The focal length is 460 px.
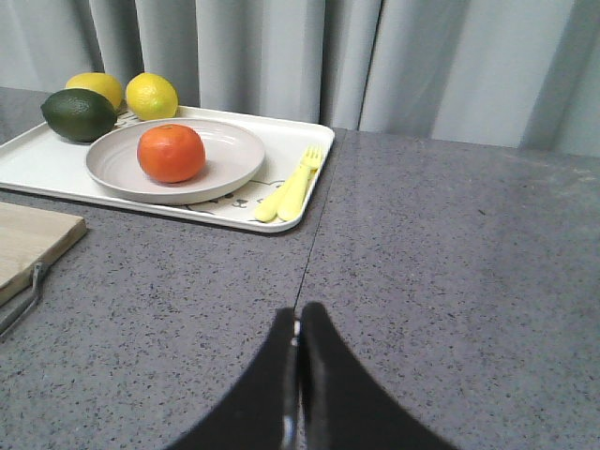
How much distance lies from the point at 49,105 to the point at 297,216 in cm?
35.4

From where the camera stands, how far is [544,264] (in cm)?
43.3

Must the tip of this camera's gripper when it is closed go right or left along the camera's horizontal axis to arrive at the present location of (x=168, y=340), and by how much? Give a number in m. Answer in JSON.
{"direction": "left", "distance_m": 0.096}

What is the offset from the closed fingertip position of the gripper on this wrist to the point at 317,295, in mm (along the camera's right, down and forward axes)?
(14, 36, 265)

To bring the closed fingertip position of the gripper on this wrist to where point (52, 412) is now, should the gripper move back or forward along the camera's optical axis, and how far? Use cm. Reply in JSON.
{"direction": "forward", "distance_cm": 16.9}

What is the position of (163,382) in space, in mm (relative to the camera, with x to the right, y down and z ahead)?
(-88, 111, 306)

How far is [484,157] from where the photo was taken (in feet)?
2.05

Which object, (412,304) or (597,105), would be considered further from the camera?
(597,105)

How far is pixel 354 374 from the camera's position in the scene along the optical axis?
0.08 metres

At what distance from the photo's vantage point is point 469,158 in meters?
0.62

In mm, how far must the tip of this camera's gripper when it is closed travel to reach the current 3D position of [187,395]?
215

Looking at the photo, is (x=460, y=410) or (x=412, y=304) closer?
(x=460, y=410)

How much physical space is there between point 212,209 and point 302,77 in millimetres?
280

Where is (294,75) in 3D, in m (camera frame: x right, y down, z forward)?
(-0.003, -0.199, 0.664)

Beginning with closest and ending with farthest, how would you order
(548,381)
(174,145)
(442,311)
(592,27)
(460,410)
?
1. (460,410)
2. (548,381)
3. (442,311)
4. (174,145)
5. (592,27)

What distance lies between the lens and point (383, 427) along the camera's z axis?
64 millimetres

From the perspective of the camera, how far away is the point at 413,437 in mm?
62

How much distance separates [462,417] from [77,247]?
343mm

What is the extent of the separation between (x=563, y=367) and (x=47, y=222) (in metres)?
0.44

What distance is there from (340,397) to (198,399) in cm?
25.0

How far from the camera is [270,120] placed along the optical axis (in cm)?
66.8

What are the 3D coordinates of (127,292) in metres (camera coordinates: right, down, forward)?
(-0.137, 0.063, 0.375)

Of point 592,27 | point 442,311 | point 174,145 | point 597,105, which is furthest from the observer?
point 597,105

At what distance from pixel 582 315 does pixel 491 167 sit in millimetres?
264

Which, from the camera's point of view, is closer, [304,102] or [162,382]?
[162,382]

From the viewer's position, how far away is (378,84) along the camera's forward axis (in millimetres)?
651

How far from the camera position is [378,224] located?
477mm
